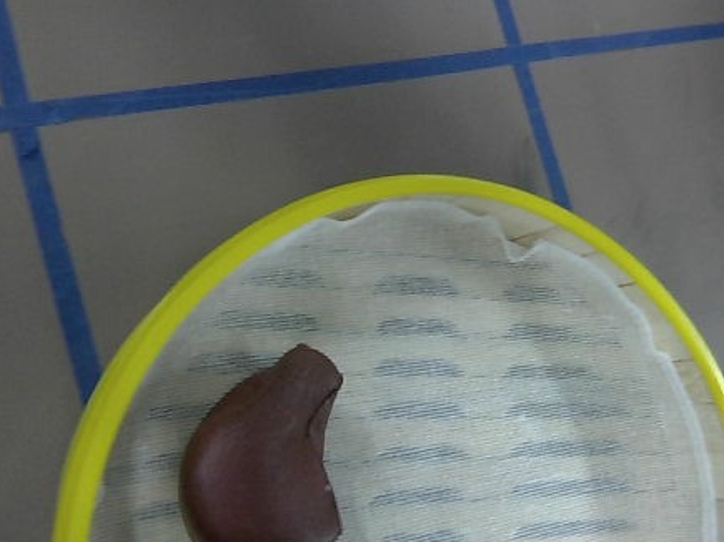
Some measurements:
Is the point at (263, 54) located more distant from the camera compared to the point at (451, 330)? Return a boolean. true
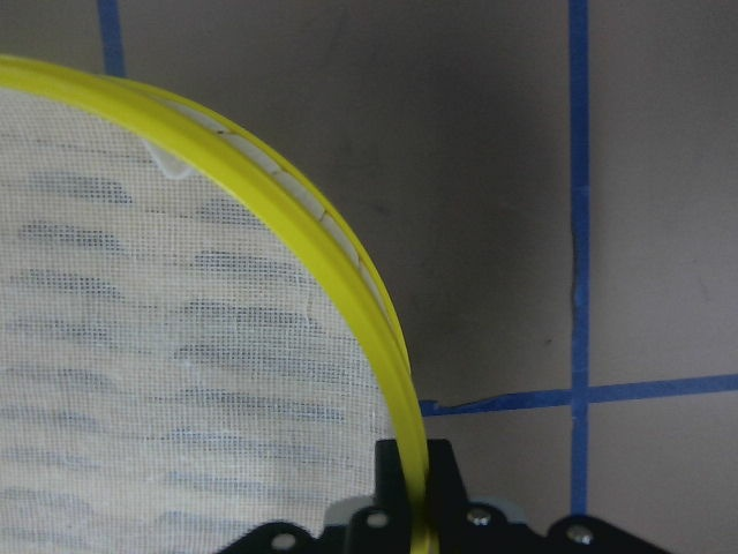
Is the point at (439, 514) located more distant from the camera compared to the point at (100, 62)? Return a boolean. false
